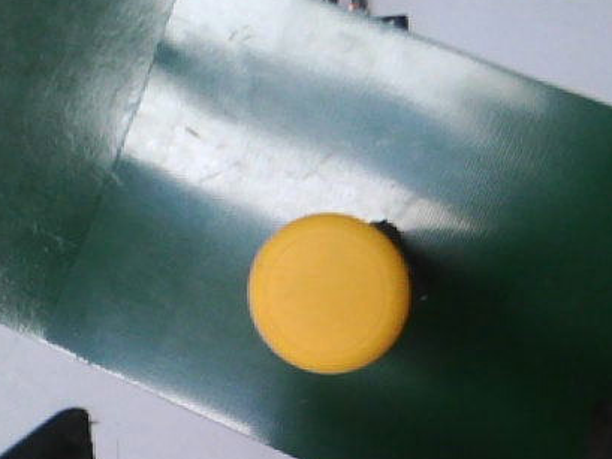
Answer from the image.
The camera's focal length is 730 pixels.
> Less than 60 centimetres between the lens and the point at (98, 39)?
Yes
> At what distance from the camera does the point at (148, 45) appear? In centimetres, please.
25.5 centimetres
> Kindly provide the distance between the point at (189, 350) and the point at (479, 230). In centimetres, please.
10.4 centimetres
> Based on this photo, what's the distance between the point at (148, 45) and the point at (273, 165)? In centimetres, please.
5.9 centimetres
